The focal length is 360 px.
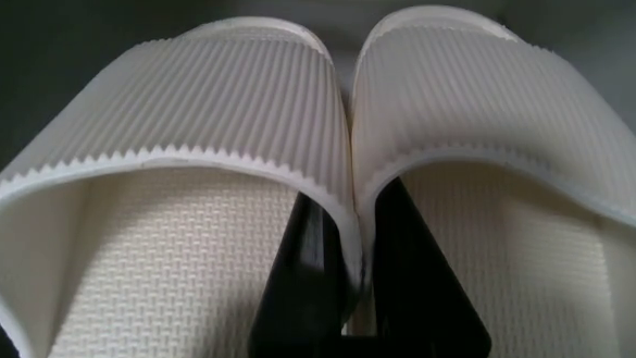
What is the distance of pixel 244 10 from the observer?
26.7cm

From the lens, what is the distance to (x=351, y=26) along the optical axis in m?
0.253

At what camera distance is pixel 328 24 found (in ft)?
0.837

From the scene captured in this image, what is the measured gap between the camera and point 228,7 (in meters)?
0.272

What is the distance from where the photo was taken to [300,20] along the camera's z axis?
26.0cm

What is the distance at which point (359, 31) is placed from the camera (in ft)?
0.817

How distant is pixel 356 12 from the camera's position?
261mm

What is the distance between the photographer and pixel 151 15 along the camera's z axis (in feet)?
0.882

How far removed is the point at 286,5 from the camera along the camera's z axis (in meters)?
0.271
